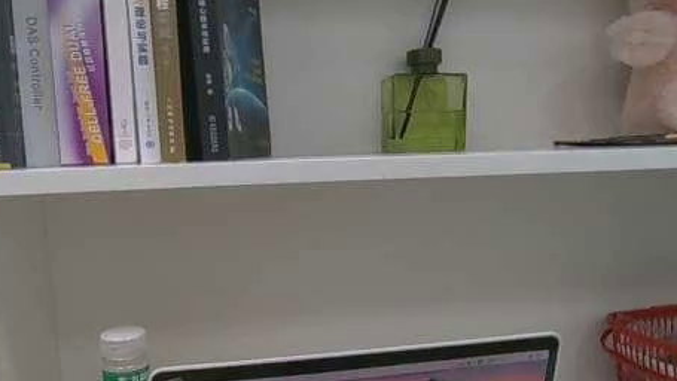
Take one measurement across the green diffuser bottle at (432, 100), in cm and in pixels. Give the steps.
True size ≈ 9.7 cm
Edge pixels: (383, 100), (466, 100)
Size in the image = 466 - 383 = 83 px
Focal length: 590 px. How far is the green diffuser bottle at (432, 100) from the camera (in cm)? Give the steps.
Depth = focal length × true size / size in the image = 590 × 9.7 / 83 = 69.0 cm
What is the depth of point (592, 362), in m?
0.82
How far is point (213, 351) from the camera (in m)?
0.73
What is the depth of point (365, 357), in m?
0.41
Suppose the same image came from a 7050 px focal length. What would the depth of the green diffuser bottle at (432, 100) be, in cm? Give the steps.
Depth = focal length × true size / size in the image = 7050 × 9.7 / 83 = 823.9 cm
